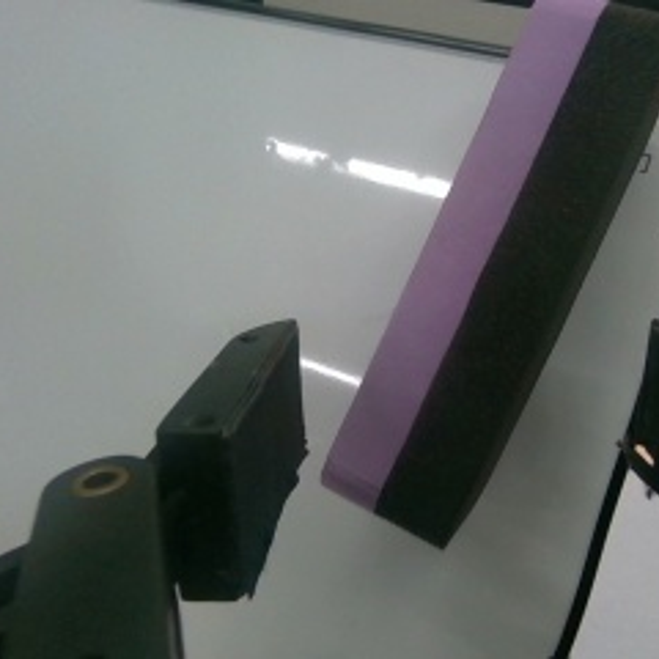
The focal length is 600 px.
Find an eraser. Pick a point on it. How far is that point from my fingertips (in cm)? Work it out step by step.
Where the fingertips would meet: at (466, 363), depth ≈ 11.2 cm
Eraser: at (498, 275), depth ≈ 11.8 cm
Forward = object depth - fingertip depth = 11.8 - 11.2 = 0.6 cm
Right of the fingertips ≈ 0.7 cm
Down from the fingertips ≈ -1.7 cm
Straight-line distance = √(forward² + right² + down²) = √(0.6² + 0.7² + (-1.7)²) = 1.9 cm
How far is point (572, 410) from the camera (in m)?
0.153
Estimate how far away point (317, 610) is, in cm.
16.7
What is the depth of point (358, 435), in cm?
12.1
